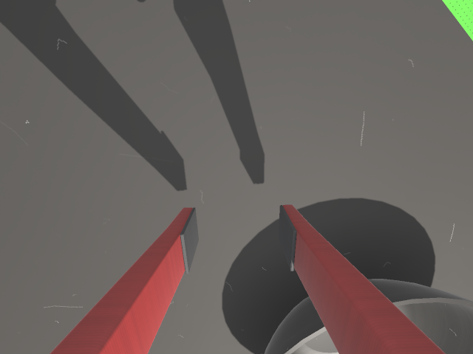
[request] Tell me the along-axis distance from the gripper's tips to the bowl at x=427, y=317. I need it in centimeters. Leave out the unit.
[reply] 1.7
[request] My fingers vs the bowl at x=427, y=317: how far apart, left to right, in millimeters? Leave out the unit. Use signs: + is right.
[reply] 140
